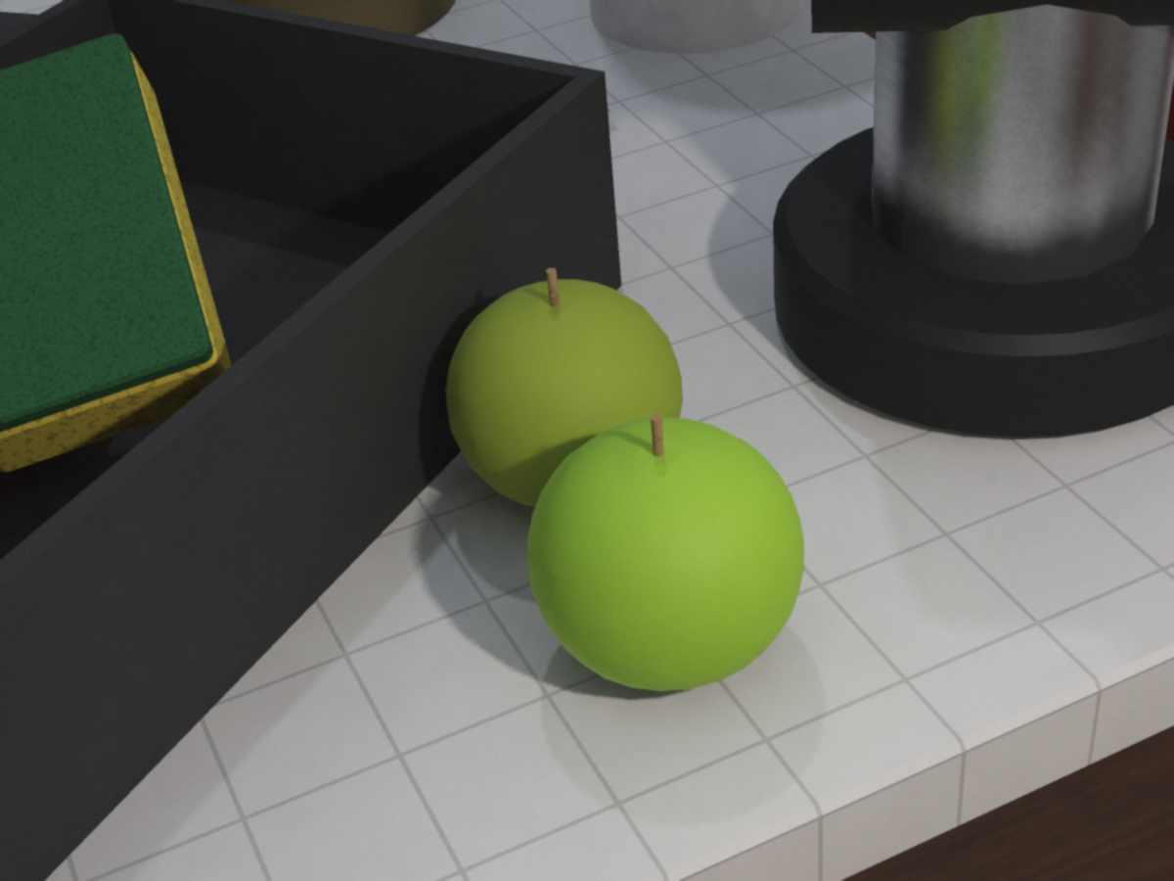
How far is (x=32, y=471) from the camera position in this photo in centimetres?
50.0

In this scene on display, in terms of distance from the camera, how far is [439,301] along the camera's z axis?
1.529 ft

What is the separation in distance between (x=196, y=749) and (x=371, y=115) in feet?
0.769

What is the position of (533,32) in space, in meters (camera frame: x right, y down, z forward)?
(-0.022, -0.167, 0.714)

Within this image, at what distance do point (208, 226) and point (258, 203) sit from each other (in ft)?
0.068

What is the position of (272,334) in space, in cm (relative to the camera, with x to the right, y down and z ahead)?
(-7.5, -2.5, 41.5)

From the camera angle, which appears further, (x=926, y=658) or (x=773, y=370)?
(x=773, y=370)

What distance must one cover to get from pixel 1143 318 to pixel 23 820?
0.305 metres

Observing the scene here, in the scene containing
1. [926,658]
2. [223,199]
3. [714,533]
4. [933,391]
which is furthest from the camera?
[223,199]

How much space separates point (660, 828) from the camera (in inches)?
15.09

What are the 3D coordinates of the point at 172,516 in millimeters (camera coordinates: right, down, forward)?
(-93, 17, 392)

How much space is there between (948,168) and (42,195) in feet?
0.775

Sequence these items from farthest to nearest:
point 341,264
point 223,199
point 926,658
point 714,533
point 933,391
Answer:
point 223,199 > point 341,264 > point 933,391 > point 926,658 > point 714,533

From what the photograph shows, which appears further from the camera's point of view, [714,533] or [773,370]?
[773,370]

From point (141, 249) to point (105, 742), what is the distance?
0.400 feet

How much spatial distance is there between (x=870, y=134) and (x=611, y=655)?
0.767 ft

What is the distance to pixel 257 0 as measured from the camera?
2.290ft

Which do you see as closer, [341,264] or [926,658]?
[926,658]

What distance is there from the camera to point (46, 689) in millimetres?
370

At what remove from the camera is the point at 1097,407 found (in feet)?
1.542

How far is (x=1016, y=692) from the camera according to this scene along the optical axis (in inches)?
16.02

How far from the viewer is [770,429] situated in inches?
19.41

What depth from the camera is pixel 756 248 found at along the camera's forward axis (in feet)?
1.869
